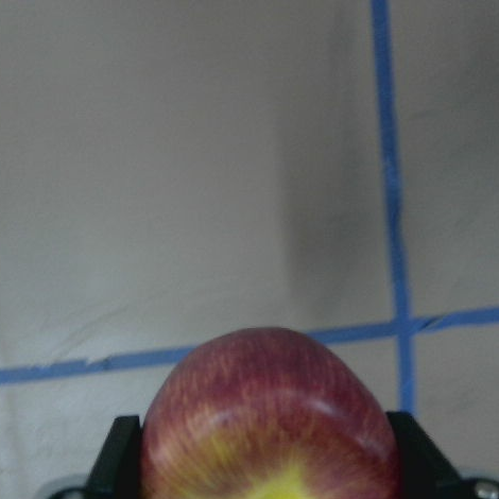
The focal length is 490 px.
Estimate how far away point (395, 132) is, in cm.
28.2
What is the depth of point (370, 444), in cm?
12.8
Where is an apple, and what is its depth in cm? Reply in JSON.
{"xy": [260, 424], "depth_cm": 12.5}
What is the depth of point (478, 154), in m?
0.283
